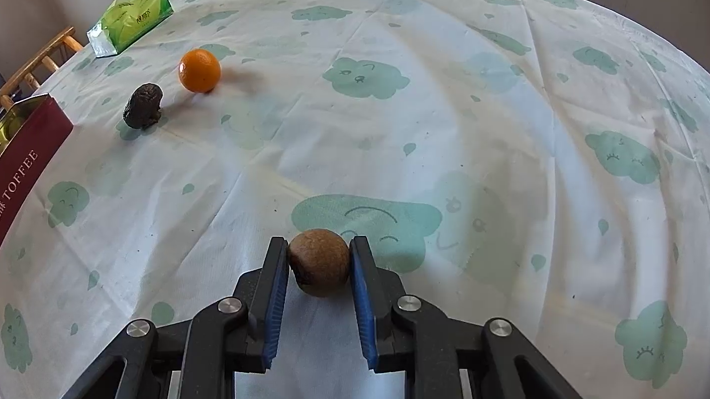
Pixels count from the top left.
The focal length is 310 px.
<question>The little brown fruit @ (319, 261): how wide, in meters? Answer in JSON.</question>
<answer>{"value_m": 0.022}</answer>
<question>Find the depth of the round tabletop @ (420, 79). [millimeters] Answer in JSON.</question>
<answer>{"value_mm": 195}</answer>
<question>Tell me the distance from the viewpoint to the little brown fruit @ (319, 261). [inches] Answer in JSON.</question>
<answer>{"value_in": 4.2}</answer>
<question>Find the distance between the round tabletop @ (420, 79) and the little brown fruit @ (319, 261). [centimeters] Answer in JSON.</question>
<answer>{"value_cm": 14.6}</answer>
